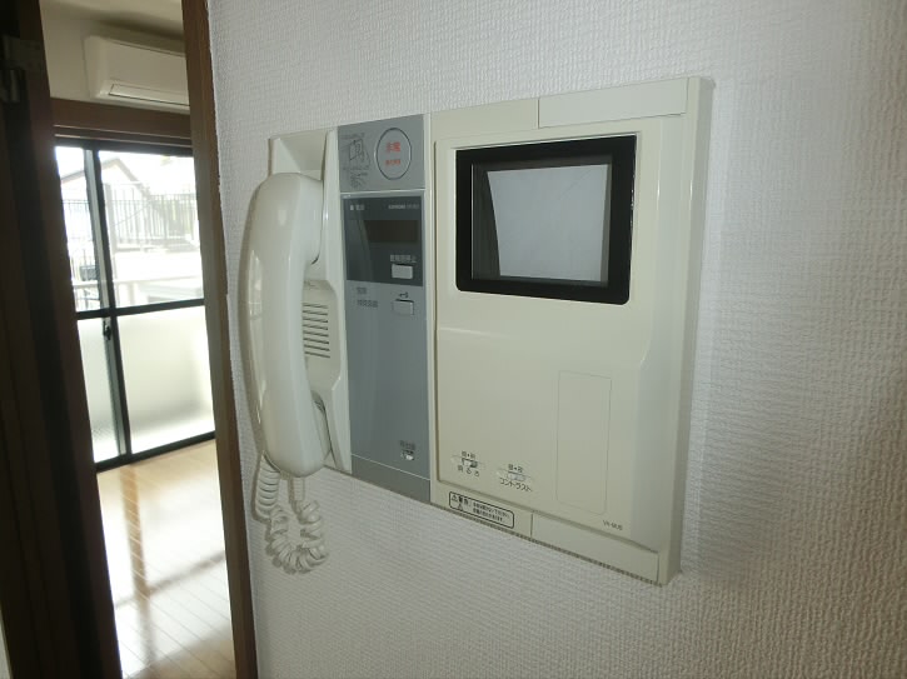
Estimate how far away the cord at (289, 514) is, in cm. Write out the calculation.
Opposite edges: (260, 454), (307, 573)
Actual size ≈ 9.5 cm
Size in the image = √((307 - 260)² + (573 - 454)²) = 128 px
Focal length ≈ 630 px
Distance from the camera = focal length × actual size / size in the image = 630 × 9.5 / 128 = 46.8 cm
